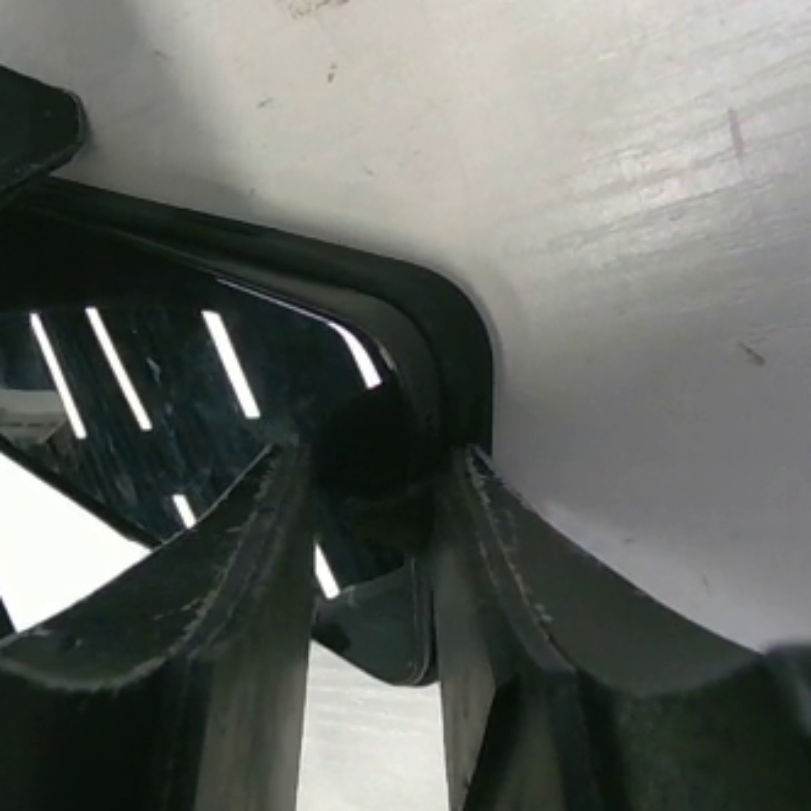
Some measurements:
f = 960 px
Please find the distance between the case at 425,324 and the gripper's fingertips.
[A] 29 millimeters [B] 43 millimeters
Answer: [A]
